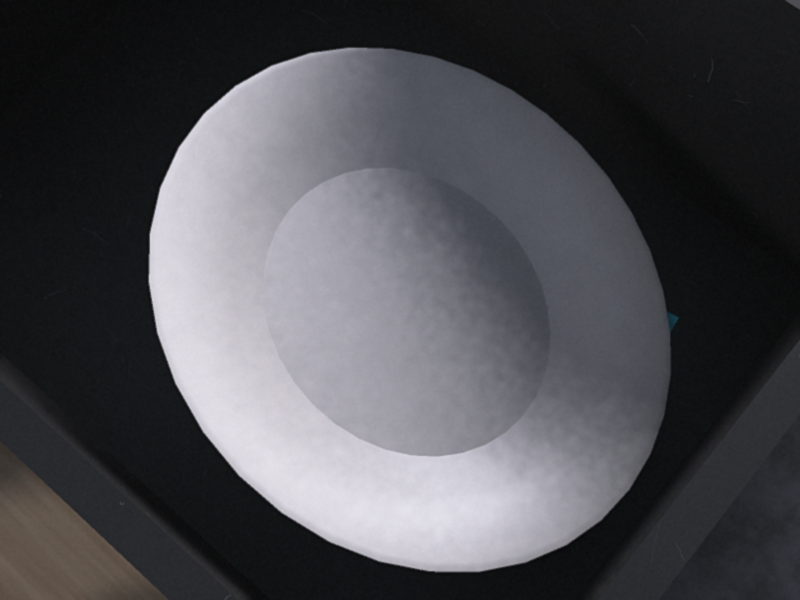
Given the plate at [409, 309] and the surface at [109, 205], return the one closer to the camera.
the plate at [409, 309]

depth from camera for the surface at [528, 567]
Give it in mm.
about 498 millimeters

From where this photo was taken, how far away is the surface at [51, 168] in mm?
about 573 millimeters

